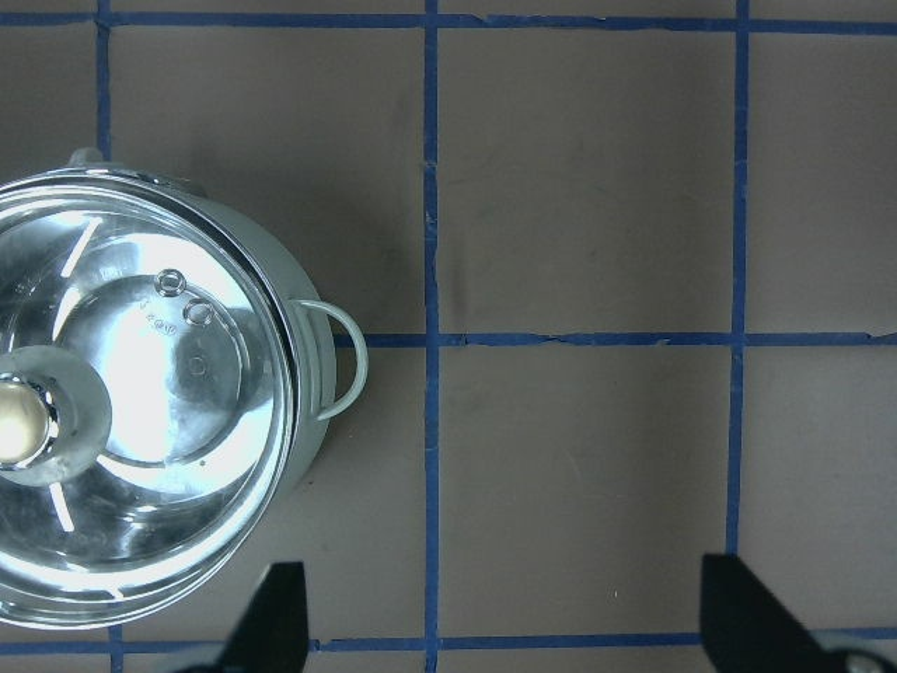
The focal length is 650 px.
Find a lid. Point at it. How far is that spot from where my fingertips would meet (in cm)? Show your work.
Where the fingertips would meet: pixel (499, 571), depth ≈ 16.0 cm
Lid: pixel (147, 419), depth ≈ 44.9 cm
Forward = object depth - fingertip depth = 44.9 - 16.0 = 28.9 cm
Right of the fingertips ≈ -22.1 cm
Down from the fingertips ≈ 0.0 cm
Straight-line distance = √(forward² + right² + down²) = √(28.9² + (-22.1)² + 0.0²) = 36.4 cm
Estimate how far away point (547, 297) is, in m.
0.499
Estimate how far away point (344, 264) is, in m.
0.493
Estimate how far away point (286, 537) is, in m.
0.503
